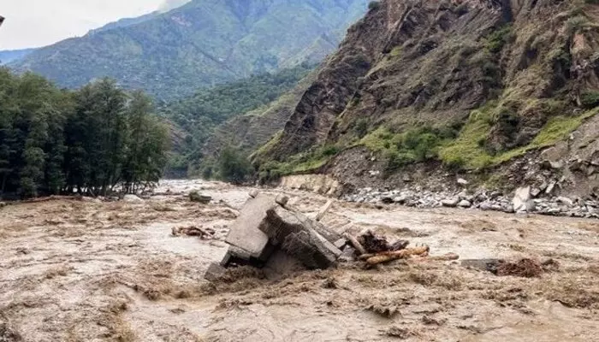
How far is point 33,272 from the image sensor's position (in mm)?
14891

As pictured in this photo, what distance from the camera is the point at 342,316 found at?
10289 millimetres

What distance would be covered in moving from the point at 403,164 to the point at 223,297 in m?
41.1

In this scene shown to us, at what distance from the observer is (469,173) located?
43062 mm

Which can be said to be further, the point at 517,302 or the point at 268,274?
the point at 268,274

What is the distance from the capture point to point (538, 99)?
44812 mm

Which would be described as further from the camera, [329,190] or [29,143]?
[329,190]

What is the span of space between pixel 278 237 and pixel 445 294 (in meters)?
4.85

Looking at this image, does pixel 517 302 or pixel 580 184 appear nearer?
pixel 517 302

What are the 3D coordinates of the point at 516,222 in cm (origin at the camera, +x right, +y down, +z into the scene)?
(1166, 278, 2716)

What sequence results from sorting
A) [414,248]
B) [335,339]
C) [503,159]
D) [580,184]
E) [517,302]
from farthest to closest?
[503,159]
[580,184]
[414,248]
[517,302]
[335,339]

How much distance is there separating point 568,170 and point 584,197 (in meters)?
3.02

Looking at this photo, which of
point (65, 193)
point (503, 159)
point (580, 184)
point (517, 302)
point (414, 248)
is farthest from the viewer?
point (65, 193)

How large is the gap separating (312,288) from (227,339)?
3530 mm

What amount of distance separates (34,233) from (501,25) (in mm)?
59329

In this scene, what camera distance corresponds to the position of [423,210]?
36750mm

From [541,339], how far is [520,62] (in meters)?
49.8

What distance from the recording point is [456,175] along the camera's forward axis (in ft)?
146

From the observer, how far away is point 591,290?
11797mm

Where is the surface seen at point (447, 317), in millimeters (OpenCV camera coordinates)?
(2936, 2902, 9992)

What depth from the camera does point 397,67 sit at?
3105 inches

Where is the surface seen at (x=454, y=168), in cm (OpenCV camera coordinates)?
(1394, -27, 4534)

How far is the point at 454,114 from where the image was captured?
57094 millimetres
